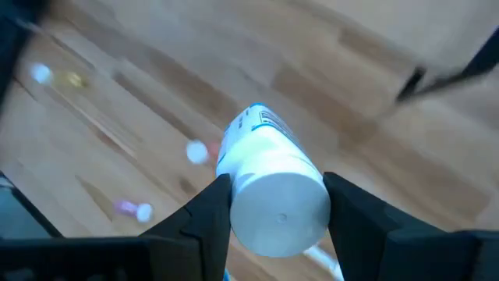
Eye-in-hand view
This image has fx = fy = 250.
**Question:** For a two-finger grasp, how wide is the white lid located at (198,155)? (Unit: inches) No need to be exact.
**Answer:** 1 inch

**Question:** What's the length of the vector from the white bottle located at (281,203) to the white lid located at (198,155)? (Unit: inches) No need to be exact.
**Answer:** 10 inches

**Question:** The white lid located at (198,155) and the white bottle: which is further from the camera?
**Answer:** the white lid

